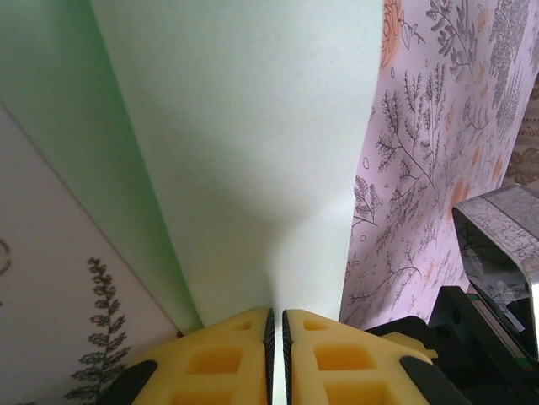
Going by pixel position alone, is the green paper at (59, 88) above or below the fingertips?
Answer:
above
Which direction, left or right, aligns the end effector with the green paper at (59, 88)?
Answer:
left
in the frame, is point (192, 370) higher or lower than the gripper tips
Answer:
lower
